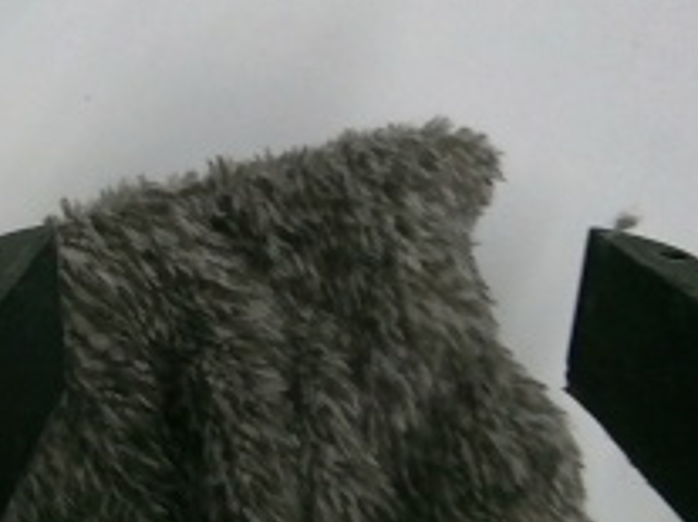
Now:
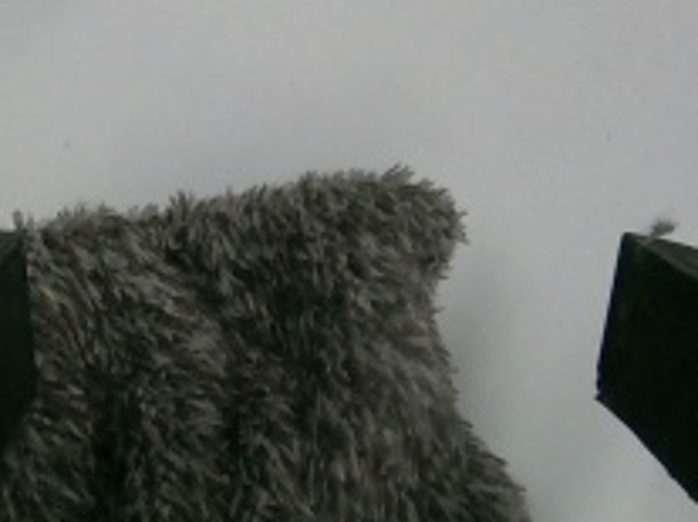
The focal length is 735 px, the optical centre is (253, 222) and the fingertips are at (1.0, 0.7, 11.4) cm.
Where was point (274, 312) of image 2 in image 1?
[323, 271]
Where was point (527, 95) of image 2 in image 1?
[551, 5]
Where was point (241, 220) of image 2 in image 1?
[284, 185]
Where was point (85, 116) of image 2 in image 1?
[104, 65]
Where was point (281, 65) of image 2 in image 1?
out of view
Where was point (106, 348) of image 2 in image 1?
[166, 323]
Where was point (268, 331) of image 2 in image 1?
[318, 289]
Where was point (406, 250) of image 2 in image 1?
[450, 205]
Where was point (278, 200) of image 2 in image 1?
[319, 162]
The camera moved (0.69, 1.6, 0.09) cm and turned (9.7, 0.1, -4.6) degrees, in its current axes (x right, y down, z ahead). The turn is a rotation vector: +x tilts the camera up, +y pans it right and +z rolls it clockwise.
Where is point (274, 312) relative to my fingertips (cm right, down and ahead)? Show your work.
In image 1: (323, 271)
Lens distortion: small
Without the rotation = (323, 271) rotated by (-9.7, -0.1, 4.6) degrees = (314, 404)
Disparity in y = 404 - 312 = 92 px
Pixels from centre = 404 - 222 = 182 px
Depth = (focal length * move down - pixels from centre * move ahead) / disparity = (735 * 1.6 - 182 * 0.09) / 92 = (1176 - 16.38) / 92 = 1159.62 / 92 = 12.6 cm
Right of the camera = (x - centre x) * depth / focal length = (274 - 253) * 12.6 / 735 = 0.4 cm
Down from the camera = (y - centre y) * depth / focal length = (312 - 222) * 12.6 / 735 = 1.5 cm
Offset = (right, down, depth) - fingertips = (0.4, 1.5, 12.6) - (1.0, 0.7, 11.4) = (-0.6, 0.8, 1.2) cm
Would the fingertips close on that exact spot? maybe
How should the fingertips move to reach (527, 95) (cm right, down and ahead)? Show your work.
In image 1: (551, 5)
Lens distortion: small
Without the rotation = (551, 5) rotated by (-9.7, -0.1, 4.6) degrees = (551, 158)
Disparity in y = 158 - 95 = 63 px
Pixels from centre = 158 - 222 = -64 px
Depth = (focal length * move down - pixels from centre * move ahead) / disparity = (735 * 1.6 - (-64) * 0.09) / 63 = (1176 - (-5.76)) / 63 = 1181.76 / 63 = 18.8 cm
Right of the camera = (x - centre x) * depth / focal length = (527 - 253) * 18.8 / 735 = 7.0 cm
Down from the camera = (y - centre y) * depth / focal length = (95 - 222) * 18.8 / 735 = -3.2 cm
Offset = (right, down, depth) - fingertips = (7.0, -3.2, 18.8) - (1.0, 0.7, 11.4) = (6.0, -3.9, 7.4) cm
Would the fingertips close on that exact spot? no
